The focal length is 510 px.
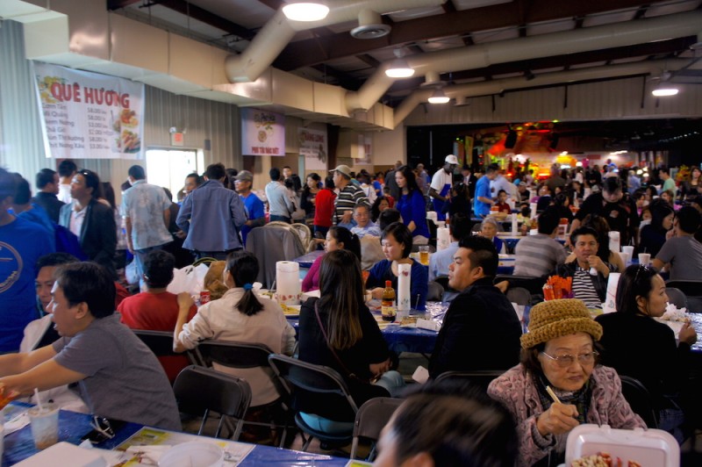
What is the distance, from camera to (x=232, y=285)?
3.00 m

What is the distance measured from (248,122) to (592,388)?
8.29 meters

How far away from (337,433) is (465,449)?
5.85ft

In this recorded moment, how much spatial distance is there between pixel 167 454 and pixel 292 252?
399 centimetres

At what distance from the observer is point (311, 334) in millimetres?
2605

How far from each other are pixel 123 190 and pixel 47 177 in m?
1.69

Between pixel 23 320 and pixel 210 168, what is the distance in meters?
3.04

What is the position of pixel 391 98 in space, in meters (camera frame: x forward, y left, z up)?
(15.28, -1.21, 4.00)

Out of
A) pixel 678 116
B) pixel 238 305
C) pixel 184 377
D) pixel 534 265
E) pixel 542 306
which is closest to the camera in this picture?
pixel 542 306

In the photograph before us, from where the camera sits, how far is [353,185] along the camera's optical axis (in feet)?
21.8

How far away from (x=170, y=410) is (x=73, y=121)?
14.9 feet

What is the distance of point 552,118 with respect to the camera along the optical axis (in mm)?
14484

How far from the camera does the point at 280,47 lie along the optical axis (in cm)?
694

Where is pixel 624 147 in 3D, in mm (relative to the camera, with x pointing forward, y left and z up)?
(18219, -9689, 3033)

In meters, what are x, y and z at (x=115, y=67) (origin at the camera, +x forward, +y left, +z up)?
(5.63, 2.58, 1.82)

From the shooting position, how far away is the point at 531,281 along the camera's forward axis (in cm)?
420

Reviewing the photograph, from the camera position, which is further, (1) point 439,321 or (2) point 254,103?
(2) point 254,103

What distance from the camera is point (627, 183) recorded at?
1108cm

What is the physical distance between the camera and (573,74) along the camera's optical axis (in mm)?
12422

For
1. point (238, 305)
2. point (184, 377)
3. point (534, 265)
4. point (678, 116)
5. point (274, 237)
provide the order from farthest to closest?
point (678, 116) → point (274, 237) → point (534, 265) → point (238, 305) → point (184, 377)

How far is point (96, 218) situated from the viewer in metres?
4.37

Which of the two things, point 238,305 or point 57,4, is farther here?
point 57,4

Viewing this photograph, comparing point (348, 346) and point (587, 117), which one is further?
point (587, 117)
